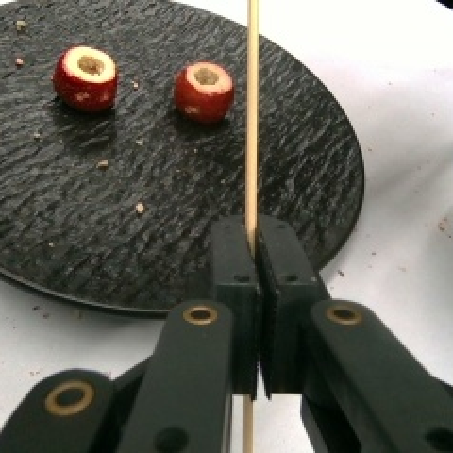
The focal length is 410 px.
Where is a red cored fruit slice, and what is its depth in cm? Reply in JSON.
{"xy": [83, 74], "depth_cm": 18.5}
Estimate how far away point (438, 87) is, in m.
0.315
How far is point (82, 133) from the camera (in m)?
0.190
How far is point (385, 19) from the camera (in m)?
0.370
